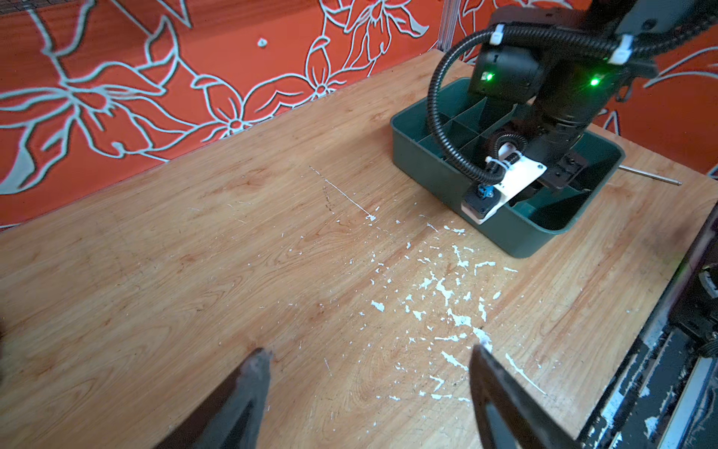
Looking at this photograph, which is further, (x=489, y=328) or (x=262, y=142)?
(x=262, y=142)

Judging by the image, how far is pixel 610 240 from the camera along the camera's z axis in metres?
0.393

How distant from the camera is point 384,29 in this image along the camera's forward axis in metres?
0.680

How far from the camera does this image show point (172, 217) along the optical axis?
43.7cm

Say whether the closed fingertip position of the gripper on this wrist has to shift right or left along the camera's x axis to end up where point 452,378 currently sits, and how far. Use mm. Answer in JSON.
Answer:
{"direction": "right", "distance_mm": 104}

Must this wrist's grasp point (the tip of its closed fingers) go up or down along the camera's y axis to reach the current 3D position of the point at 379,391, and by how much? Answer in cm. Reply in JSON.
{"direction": "down", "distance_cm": 13.8}

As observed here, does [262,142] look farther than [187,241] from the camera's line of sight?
Yes

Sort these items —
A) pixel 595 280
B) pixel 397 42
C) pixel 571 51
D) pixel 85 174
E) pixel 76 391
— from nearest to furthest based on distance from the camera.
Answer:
pixel 571 51, pixel 76 391, pixel 595 280, pixel 85 174, pixel 397 42

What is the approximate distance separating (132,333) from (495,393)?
17.36 inches

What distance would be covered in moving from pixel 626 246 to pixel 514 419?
0.486 metres

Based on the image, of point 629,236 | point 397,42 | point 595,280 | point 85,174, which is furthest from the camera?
point 397,42

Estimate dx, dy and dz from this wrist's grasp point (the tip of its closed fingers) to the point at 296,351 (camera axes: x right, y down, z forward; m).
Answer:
(-0.085, 0.107, 0.220)

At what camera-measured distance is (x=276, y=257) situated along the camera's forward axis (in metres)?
0.389

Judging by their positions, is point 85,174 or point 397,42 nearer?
point 85,174

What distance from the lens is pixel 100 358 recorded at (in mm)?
315

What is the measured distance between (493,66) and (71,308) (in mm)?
599

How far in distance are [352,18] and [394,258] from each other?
56.3 cm

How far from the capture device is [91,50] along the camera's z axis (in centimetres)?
38.9

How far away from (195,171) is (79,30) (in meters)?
0.233

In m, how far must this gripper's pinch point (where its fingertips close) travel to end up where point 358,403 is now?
0.239

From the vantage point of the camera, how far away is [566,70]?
224 millimetres

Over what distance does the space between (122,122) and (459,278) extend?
2.089 feet

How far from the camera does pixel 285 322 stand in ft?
1.098

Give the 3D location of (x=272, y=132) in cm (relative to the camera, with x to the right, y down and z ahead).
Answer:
(-20.9, -17.7, 56.9)

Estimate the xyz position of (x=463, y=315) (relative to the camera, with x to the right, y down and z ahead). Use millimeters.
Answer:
(132, 123, 335)

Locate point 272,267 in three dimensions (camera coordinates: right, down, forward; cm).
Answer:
(-14.1, 7.3, 38.1)

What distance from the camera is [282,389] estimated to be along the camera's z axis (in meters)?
0.292
